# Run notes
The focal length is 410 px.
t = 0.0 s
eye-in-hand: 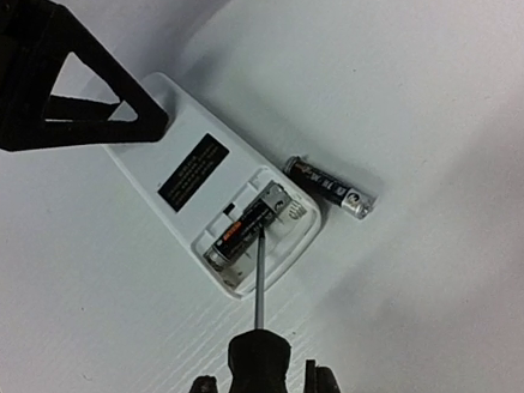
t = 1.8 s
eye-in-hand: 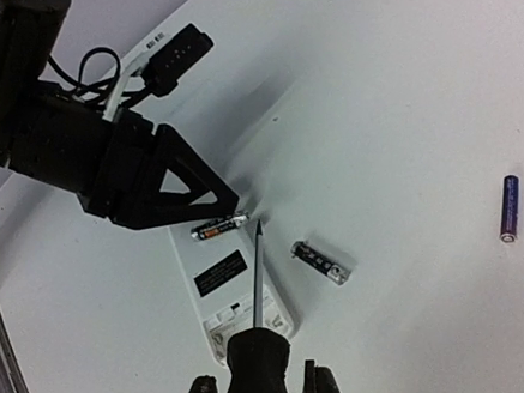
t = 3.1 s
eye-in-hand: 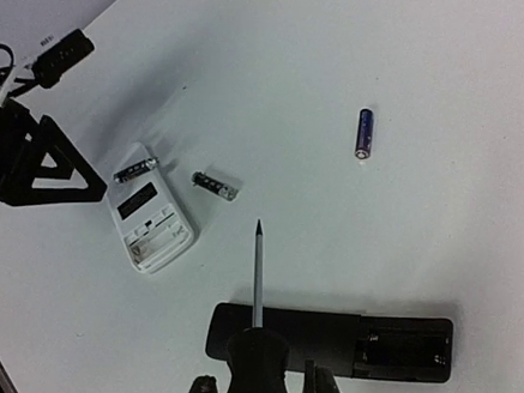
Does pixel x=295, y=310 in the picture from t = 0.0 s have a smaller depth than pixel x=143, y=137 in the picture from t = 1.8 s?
Yes
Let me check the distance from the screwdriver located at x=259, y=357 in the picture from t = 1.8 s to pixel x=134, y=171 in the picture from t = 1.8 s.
16.2 cm
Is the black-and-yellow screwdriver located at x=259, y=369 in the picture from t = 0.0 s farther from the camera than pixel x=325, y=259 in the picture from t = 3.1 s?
No
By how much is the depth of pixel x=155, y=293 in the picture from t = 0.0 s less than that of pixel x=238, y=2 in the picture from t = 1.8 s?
32.4 cm
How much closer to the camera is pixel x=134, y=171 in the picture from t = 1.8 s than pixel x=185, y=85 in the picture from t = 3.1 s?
19.3 cm
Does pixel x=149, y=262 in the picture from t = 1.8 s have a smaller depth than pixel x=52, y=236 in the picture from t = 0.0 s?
No
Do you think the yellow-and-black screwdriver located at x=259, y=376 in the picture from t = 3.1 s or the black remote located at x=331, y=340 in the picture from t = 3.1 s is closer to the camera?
The yellow-and-black screwdriver
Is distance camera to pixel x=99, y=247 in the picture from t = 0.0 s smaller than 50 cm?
Yes
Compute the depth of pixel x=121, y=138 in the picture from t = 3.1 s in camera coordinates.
41.3 cm
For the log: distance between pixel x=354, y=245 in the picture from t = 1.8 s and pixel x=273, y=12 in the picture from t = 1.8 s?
32.9 cm
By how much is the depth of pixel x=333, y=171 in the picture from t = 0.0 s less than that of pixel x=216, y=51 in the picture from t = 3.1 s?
26.0 cm
